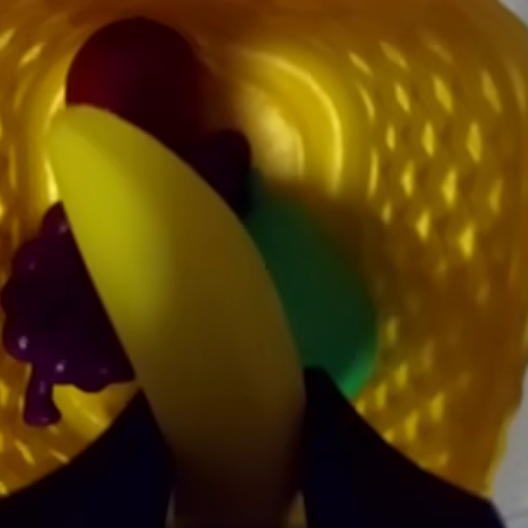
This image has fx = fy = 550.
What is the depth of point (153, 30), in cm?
16.3
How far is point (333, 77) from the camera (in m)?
0.203
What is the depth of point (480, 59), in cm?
13.0
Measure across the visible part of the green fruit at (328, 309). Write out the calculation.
True span ≈ 7.6 cm
Opposite edges: (283, 200), (361, 388)
Span in the image = √((361 - 283)² + (388 - 200)²) = 204 px
